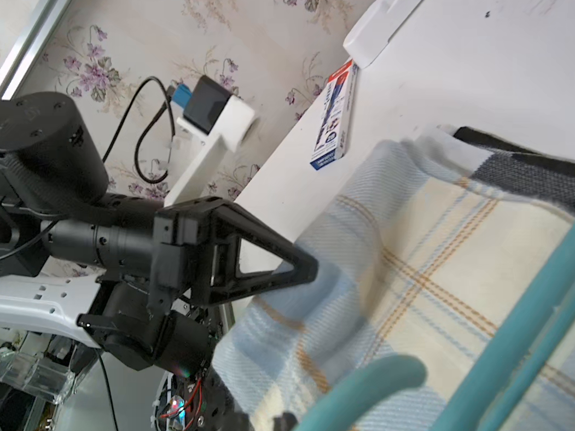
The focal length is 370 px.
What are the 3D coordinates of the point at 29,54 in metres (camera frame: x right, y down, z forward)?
(-0.379, -0.220, 0.508)

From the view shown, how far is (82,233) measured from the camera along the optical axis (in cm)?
24.5

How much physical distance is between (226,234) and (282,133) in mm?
478

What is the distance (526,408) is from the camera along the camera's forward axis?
180 millimetres

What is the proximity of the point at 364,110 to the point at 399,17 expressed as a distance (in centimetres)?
14.2

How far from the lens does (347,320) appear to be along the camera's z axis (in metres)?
0.260

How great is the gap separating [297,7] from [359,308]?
1.722ft

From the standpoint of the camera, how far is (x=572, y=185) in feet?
0.798

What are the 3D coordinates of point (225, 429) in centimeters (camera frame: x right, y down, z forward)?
(-1.5, 4.7, 8.4)

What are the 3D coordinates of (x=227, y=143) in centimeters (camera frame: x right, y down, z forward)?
(-4.1, -4.5, 24.3)

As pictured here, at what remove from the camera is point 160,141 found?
2.105 ft

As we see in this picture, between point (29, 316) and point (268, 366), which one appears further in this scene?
point (29, 316)

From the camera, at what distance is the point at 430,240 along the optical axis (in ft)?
0.866

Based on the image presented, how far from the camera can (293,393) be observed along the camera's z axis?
254 millimetres

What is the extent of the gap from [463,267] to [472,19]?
1.014 ft

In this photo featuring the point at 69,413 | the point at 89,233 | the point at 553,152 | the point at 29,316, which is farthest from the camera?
the point at 69,413

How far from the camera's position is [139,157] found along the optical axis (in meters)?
0.642

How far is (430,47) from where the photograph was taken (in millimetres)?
457

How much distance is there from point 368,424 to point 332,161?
31.3 centimetres

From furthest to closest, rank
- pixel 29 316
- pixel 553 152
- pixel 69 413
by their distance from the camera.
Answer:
pixel 69 413, pixel 29 316, pixel 553 152

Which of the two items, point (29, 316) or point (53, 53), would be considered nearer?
point (29, 316)

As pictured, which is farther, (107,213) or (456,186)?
(456,186)

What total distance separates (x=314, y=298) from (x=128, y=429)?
0.408 meters
